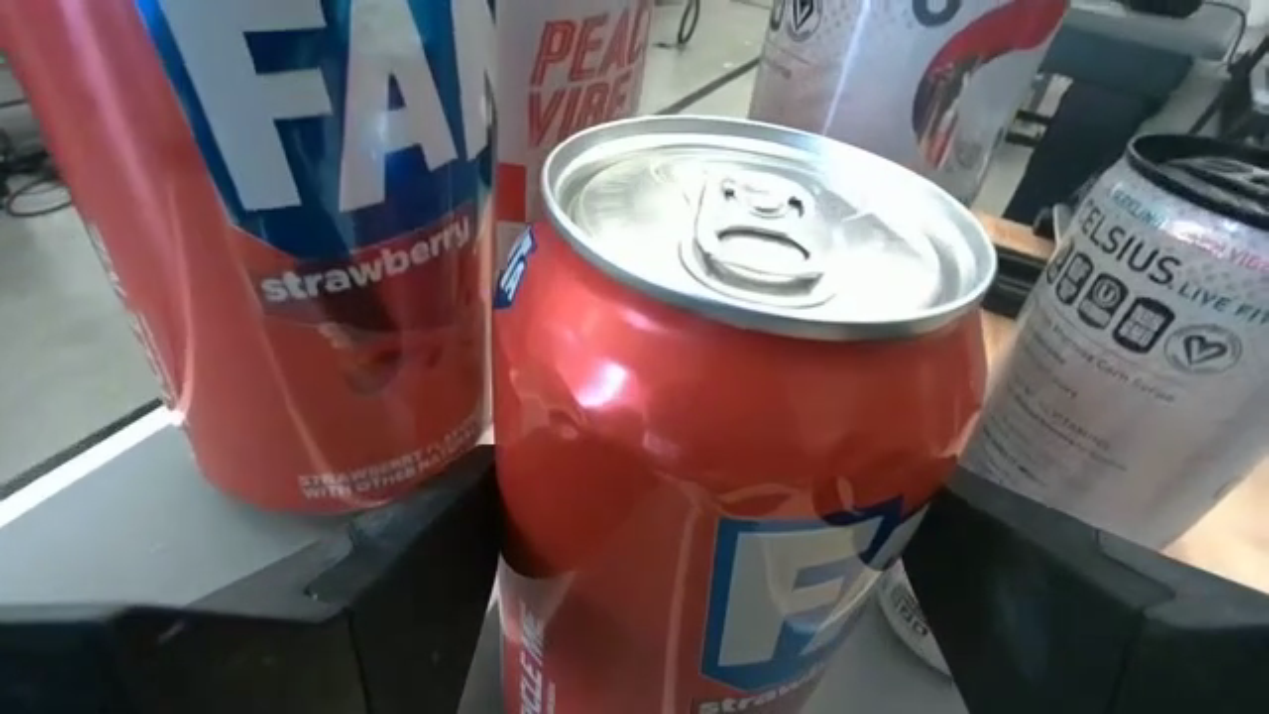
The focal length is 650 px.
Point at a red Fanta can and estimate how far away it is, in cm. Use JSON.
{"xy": [744, 457], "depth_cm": 6.1}
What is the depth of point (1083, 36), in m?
0.65
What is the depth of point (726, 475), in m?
0.06
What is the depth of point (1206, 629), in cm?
5.3
